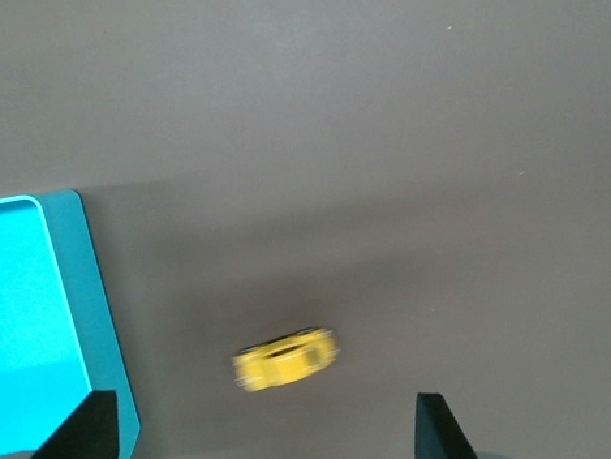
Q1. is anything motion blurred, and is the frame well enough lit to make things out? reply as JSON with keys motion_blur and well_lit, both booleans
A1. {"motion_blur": true, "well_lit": true}

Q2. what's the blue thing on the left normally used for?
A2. It's normally used for holding or sorting small items.

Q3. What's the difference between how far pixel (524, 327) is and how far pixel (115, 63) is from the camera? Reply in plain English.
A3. Pixel (524, 327) is more remote from the camera than pixel (115, 63) by 0.079 meters.

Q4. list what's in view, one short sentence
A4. A yellow toy car, part of a blue tray and two dark gripper fingertips are in view on a plain grey-brown surface, with a sliver of something bluish at the bottom edge.

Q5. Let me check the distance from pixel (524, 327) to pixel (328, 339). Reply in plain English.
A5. The real-world distance between pixel (524, 327) and pixel (328, 339) is approximately 0.230 meters.

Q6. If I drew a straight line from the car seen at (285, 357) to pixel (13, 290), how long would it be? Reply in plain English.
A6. The car seen at (285, 357) and pixel (13, 290) are 0.320 meters apart.

